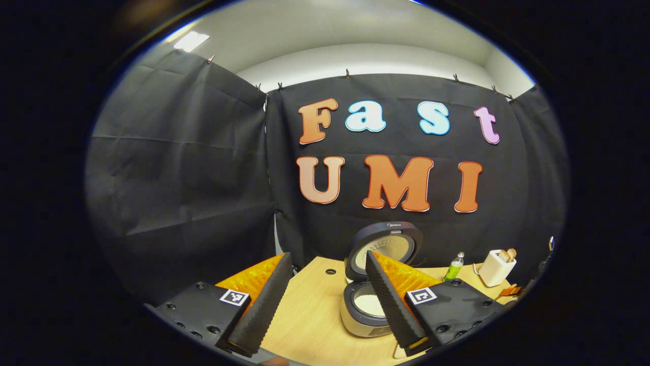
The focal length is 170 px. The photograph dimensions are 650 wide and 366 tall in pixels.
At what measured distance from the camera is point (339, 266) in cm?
82.6

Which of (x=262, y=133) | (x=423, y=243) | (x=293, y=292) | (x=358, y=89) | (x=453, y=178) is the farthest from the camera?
(x=262, y=133)

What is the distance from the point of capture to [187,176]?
1.764 ft

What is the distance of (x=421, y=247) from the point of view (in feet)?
2.427

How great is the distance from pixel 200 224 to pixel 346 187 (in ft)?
2.627

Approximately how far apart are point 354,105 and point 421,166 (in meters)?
0.553

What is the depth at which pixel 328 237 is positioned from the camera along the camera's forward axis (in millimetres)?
1006

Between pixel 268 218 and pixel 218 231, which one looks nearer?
pixel 218 231

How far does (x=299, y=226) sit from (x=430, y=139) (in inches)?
42.70

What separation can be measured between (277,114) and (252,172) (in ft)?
1.745

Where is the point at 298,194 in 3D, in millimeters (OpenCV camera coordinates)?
(-179, 70, 1089)

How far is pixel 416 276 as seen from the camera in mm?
86

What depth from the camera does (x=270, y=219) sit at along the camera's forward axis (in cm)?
108.7

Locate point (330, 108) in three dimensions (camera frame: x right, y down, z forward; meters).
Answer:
(0.031, -0.546, 0.908)

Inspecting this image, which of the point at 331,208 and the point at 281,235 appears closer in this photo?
the point at 331,208

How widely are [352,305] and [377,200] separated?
61.3 cm

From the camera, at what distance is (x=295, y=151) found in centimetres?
103.2

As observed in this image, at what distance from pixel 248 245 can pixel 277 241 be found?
0.303 meters

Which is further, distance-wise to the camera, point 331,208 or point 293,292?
point 331,208

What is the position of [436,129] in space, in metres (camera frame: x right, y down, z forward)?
(0.606, -0.349, 0.683)

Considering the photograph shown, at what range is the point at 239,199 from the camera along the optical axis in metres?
0.853

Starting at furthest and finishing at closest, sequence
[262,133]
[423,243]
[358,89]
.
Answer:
[262,133] → [358,89] → [423,243]

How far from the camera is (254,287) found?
0.079 m
